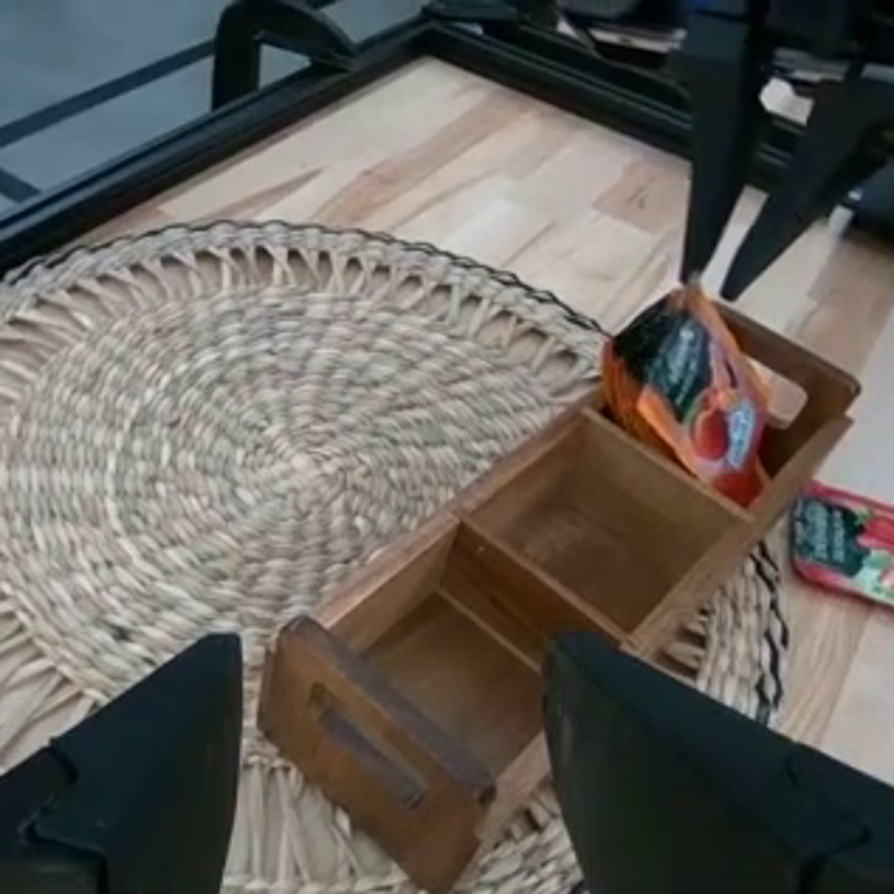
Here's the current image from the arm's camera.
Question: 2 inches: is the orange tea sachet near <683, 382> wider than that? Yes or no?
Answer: yes

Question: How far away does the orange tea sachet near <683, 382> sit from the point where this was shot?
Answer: about 33.4 centimeters

